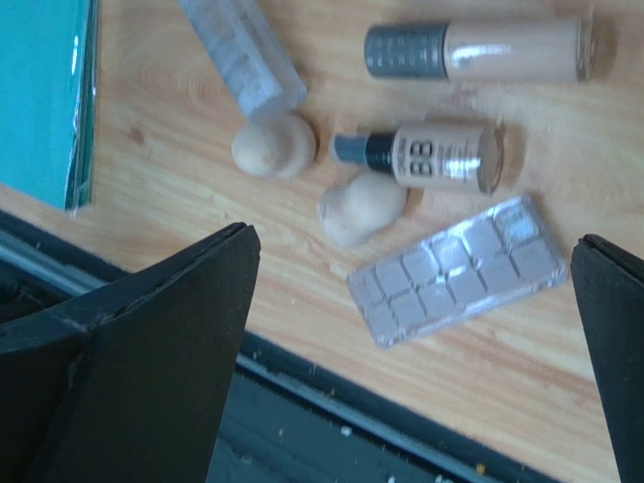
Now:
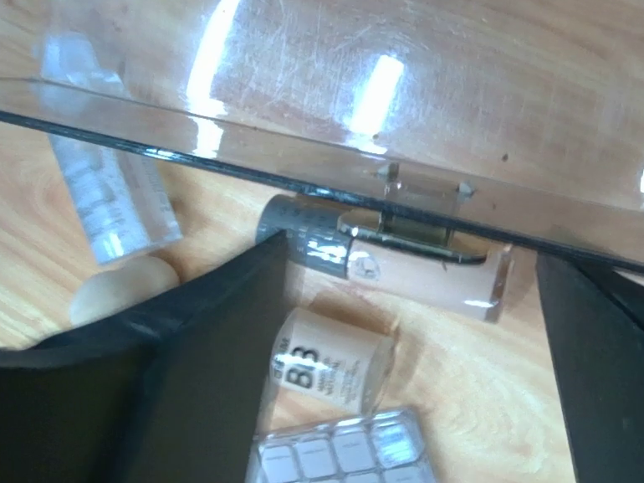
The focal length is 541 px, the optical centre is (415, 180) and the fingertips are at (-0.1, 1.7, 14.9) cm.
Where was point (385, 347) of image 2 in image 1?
[491, 131]
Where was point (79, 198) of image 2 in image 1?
[222, 66]
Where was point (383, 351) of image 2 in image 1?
[490, 134]
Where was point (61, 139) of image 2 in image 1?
[200, 21]
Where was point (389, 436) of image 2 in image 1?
[510, 218]
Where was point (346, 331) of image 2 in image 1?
[454, 126]
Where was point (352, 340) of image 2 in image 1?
[460, 128]
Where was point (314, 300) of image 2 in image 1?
[424, 119]
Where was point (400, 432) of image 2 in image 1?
[519, 211]
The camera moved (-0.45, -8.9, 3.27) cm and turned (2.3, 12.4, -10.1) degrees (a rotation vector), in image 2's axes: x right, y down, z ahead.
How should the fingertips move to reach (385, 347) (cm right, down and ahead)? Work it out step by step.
Match in image 1: (491, 131)
Lens distortion: small
Without the rotation = (491, 131) rotated by (-2.3, -12.4, 10.1) degrees = (379, 157)
Disparity in y = 157 - 347 = -190 px
Pixels from centre = 157 - 180 = -23 px
Depth = (focal length · move down - pixels from centre · move ahead) / disparity = (541 · (-8.9) - (-23) · 3.27) / (-190) = (-4814.9 - (-75.21)) / (-190) = -4739.69 / (-190) = 24.9 cm
Right of the camera = (x - centre x) · depth / focal length = (385 - 415) · 24.9 / 541 = -1.4 cm
Down from the camera = (y - centre y) · depth / focal length = (347 - 180) · 24.9 / 541 = 7.7 cm
From the fingertips = (right, down, depth) - fingertips = (-1.4, 7.7, 24.9) - (-0.1, 1.7, 14.9) = (-1.3, 6.0, 10.0) cm
Between the fingers? no
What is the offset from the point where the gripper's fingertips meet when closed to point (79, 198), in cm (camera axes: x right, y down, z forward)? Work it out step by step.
Match in image 1: (222, 66)
Lens distortion: small
Without the rotation = (222, 66) rotated by (-2.3, -12.4, 10.1) degrees = (104, 32)
Disparity in y = 32 - 198 = -166 px
Pixels from centre = 32 - 180 = -148 px
Depth = (focal length · move down - pixels from centre · move ahead) / disparity = (541 · (-8.9) - (-148) · 3.27) / (-166) = (-4814.9 - (-483.96)) / (-166) = -4330.94 / (-166) = 26.1 cm
Right of the camera ≈ -16.4 cm
Down from the camera ≈ 0.9 cm
From the fingertips = (right, down, depth) - fingertips = (-16.4, 0.9, 26.1) - (-0.1, 1.7, 14.9) = (-16.3, -0.8, 11.2) cm
Between the fingers? no
